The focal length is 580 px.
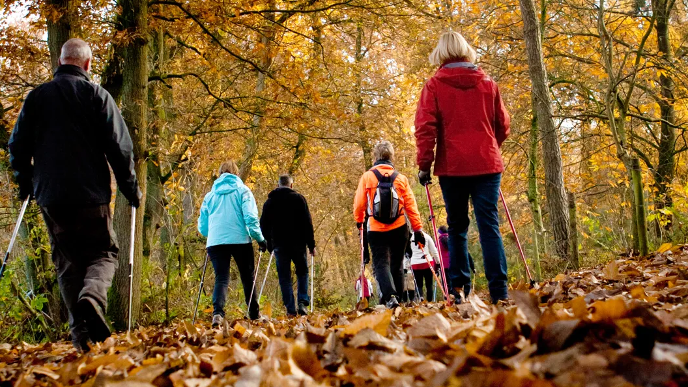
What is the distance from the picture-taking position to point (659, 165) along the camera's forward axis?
12.2m

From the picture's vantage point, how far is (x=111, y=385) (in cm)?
134

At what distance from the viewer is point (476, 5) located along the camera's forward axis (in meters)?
12.6

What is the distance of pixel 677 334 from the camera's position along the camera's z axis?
1.58 metres

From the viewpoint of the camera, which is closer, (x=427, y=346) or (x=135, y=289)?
(x=427, y=346)

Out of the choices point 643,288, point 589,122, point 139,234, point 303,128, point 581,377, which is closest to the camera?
point 581,377

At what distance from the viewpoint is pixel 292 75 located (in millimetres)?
9320

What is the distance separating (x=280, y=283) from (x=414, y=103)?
1181 cm

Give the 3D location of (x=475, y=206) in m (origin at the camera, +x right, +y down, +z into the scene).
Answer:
(1.05, 0.11, 4.72)

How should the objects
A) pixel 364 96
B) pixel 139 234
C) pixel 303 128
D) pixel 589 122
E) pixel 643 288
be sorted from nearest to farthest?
pixel 643 288, pixel 139 234, pixel 303 128, pixel 589 122, pixel 364 96

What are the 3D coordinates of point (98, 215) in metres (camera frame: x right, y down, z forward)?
(-1.73, 0.15, 4.03)

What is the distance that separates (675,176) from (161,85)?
10.8 meters

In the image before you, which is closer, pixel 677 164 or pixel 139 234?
pixel 139 234

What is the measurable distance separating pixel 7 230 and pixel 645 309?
10.2 meters

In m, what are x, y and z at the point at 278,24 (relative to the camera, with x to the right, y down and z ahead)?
(-0.96, -2.47, 8.40)

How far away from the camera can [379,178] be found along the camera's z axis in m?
6.93

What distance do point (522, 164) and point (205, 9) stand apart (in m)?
8.67

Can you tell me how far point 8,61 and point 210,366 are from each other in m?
8.94

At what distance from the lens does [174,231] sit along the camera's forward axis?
1086cm

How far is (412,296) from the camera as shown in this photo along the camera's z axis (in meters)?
12.6

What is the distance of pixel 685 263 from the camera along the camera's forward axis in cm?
467

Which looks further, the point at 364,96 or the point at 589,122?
the point at 364,96

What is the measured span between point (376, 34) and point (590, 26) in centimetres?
1043
